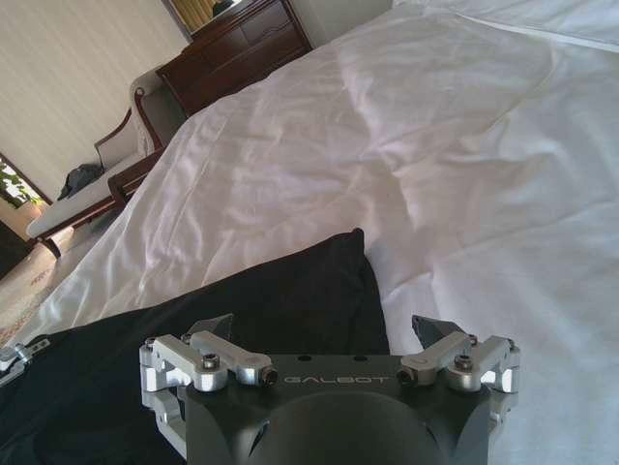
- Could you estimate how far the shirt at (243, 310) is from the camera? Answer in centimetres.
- About 40.0cm
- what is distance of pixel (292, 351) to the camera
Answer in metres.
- About 0.327m
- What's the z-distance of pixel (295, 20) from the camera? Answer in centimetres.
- About 278.0cm
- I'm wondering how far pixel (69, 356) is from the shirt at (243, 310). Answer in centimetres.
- About 26.9cm
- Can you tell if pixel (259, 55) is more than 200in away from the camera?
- No
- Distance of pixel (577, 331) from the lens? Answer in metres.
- About 0.234m
